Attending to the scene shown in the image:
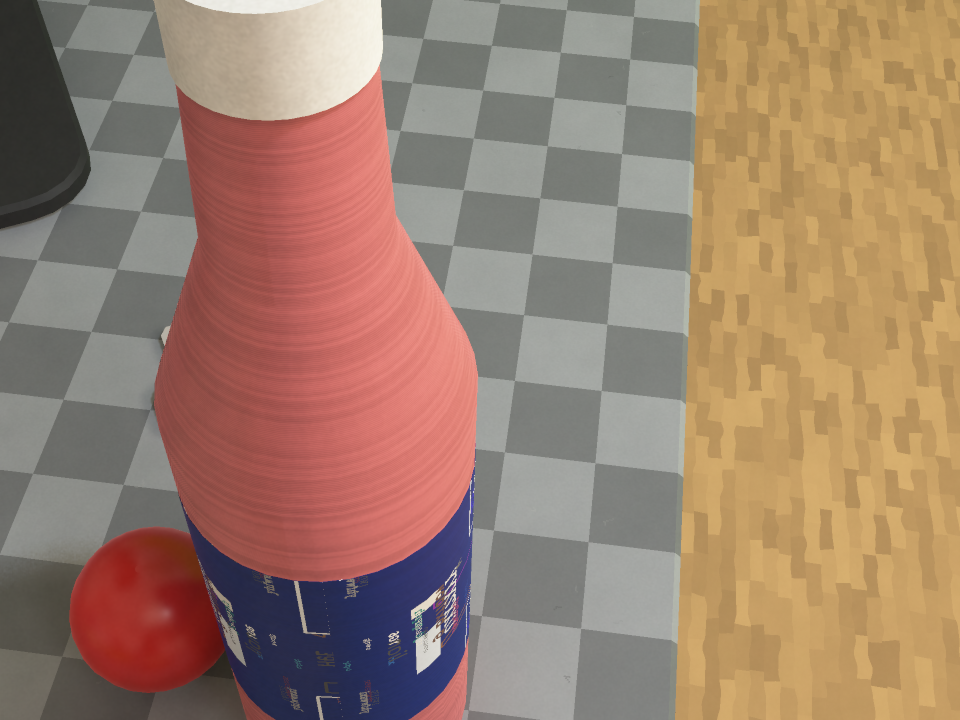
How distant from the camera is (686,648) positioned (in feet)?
3.347

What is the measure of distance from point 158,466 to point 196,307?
0.632 ft

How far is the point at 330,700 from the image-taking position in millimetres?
280

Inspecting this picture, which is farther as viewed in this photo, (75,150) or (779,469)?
(779,469)

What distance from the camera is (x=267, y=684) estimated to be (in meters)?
0.283

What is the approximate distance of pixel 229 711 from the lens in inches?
13.44

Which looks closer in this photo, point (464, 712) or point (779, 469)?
point (464, 712)

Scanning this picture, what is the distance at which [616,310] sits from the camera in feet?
1.417

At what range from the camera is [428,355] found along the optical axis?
0.218m

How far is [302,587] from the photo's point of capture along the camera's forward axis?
0.785 feet

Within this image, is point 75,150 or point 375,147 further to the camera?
point 75,150

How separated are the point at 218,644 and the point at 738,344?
3.101 feet

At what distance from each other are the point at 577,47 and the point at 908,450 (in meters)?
0.744

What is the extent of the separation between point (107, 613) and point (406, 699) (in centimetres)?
8.1

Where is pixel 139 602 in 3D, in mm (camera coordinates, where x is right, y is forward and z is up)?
(-84, 315, -60)

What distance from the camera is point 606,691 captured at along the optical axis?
0.347m

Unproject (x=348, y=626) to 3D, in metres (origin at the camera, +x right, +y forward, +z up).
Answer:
(-0.026, 0.253, -0.053)
